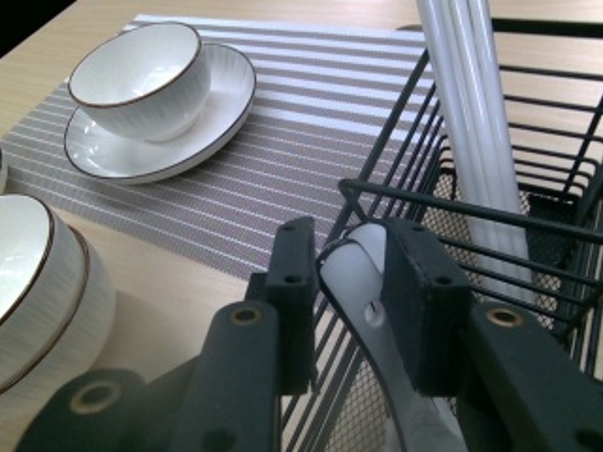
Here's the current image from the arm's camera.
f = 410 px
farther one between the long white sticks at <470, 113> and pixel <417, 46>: pixel <417, 46>
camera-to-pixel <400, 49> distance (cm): 39.4
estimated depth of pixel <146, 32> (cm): 37.4
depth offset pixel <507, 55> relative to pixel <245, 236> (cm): 5.3
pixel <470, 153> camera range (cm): 16.7
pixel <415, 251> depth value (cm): 8.6
